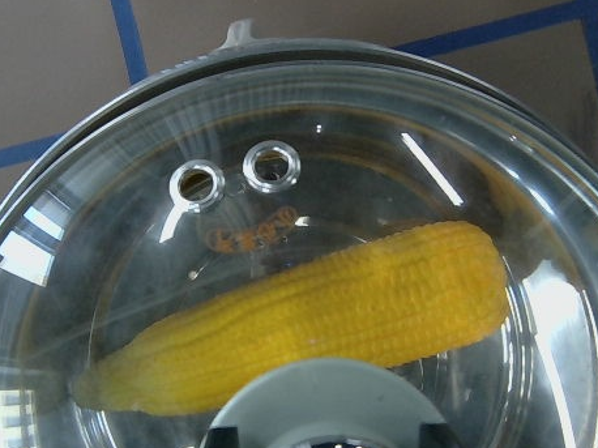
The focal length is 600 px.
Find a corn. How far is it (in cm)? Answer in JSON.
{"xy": [405, 297], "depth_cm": 22.4}
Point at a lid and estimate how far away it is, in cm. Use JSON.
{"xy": [257, 160], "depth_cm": 22.8}
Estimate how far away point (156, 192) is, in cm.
22.4
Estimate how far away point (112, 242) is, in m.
0.227
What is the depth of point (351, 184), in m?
0.241
